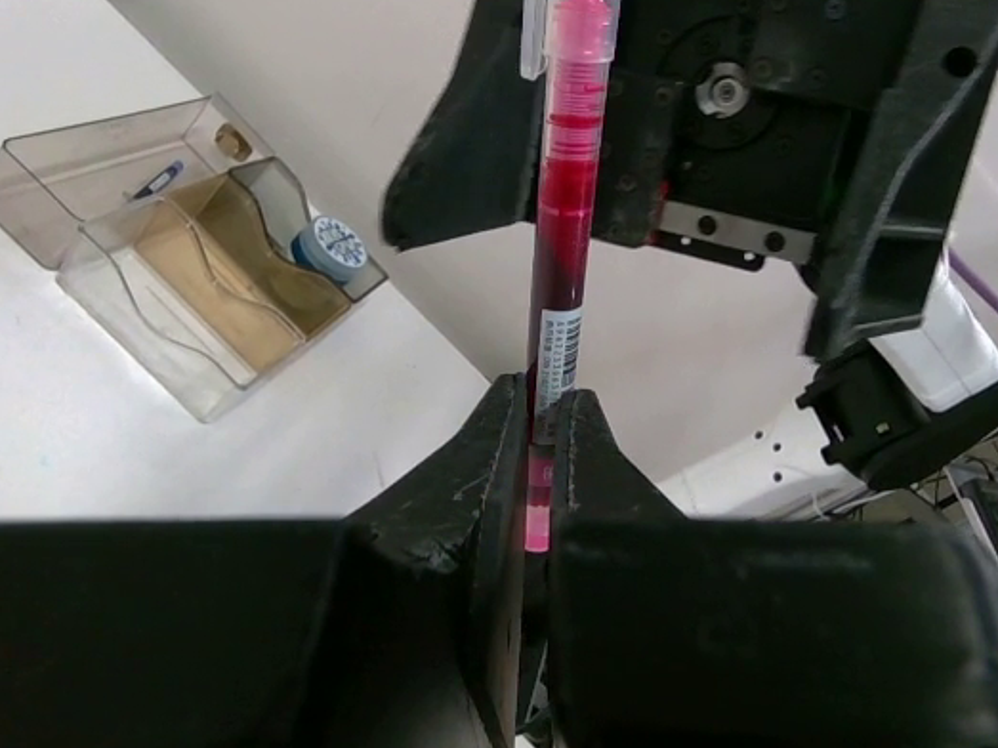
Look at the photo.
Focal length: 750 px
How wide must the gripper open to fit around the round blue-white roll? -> 6.1 centimetres
